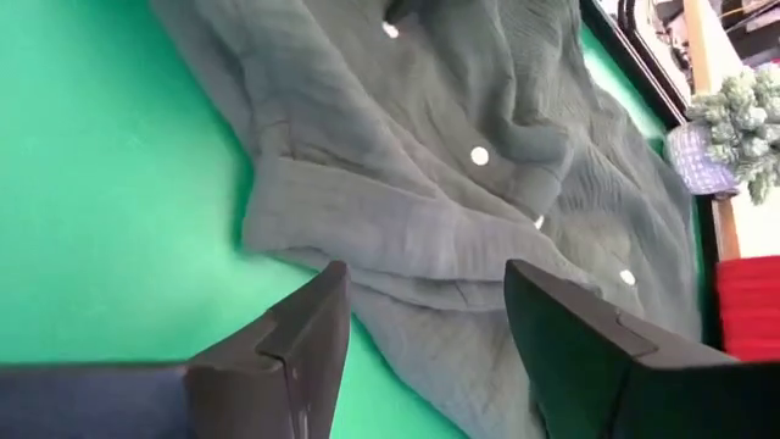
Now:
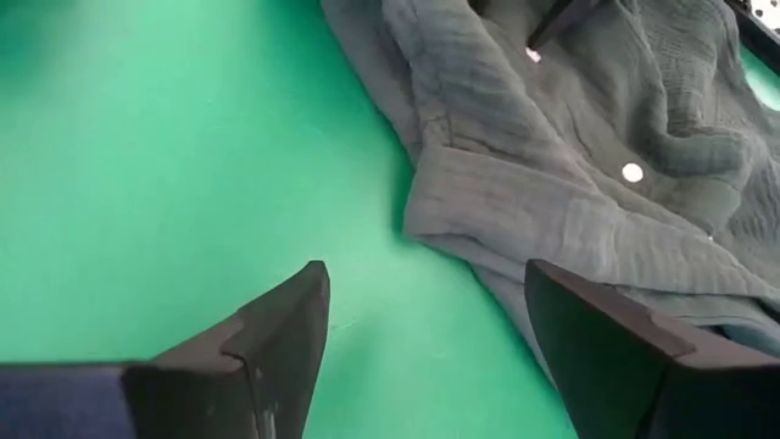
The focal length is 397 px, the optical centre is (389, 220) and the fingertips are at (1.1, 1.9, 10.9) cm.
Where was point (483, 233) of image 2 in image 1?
[328, 244]
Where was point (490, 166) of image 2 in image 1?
[332, 178]
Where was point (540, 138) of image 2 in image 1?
[382, 149]
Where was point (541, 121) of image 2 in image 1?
[383, 132]
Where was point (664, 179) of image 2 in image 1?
[505, 163]
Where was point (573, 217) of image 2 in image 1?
[414, 225]
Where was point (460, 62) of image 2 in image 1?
[293, 68]
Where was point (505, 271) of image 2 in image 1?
[352, 277]
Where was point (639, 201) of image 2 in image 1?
[480, 195]
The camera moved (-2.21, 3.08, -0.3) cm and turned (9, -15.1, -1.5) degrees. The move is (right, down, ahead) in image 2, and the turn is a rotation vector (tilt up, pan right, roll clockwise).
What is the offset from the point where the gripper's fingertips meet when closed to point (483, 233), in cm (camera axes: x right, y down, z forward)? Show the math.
Same point in image 1: (328, 244)
Lens distortion: small
Without the rotation = (328, 244) rotated by (-9, 15.1, 1.5) degrees = (432, 307)
Parallax in y = 307 - 233 = 74 px
Pixels from centre = 307 - 220 = 87 px
Depth = (focal length · move down - pixels from centre · move ahead) / parallax = (397 · 3.08 - 87 · (-0.3)) / 74 = (1222.76 - (-26.1)) / 74 = 1248.86 / 74 = 16.9 cm
Right of the camera = (x - centre x) · depth / focal length = (483 - 389) · 16.9 / 397 = 4.0 cm
Down from the camera = (y - centre y) · depth / focal length = (233 - 220) · 16.9 / 397 = 0.6 cm
Offset = (right, down, depth) - fingertips = (4.0, 0.6, 16.9) - (1.1, 1.9, 10.9) = (2.9, -1.3, 6.0) cm
Is that point where the fingertips would close? no
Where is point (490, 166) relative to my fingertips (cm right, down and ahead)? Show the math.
Same point in image 1: (332, 178)
Lens distortion: small
Without the rotation = (332, 178) rotated by (-9, 15.1, 1.5) degrees = (438, 241)
Parallax in y = 241 - 166 = 75 px
Pixels from centre = 241 - 220 = 21 px
Depth = (focal length · move down - pixels from centre · move ahead) / parallax = (397 · 3.08 - 21 · (-0.3)) / 75 = (1222.76 - (-6.3)) / 75 = 1229.06 / 75 = 16.4 cm
Right of the camera = (x - centre x) · depth / focal length = (490 - 389) · 16.4 / 397 = 4.2 cm
Down from the camera = (y - centre y) · depth / focal length = (166 - 220) · 16.4 / 397 = -2.2 cm
Offset = (right, down, depth) - fingertips = (4.2, -2.2, 16.4) - (1.1, 1.9, 10.9) = (3.1, -4.1, 5.5) cm
Is that point where the fingertips would close? no
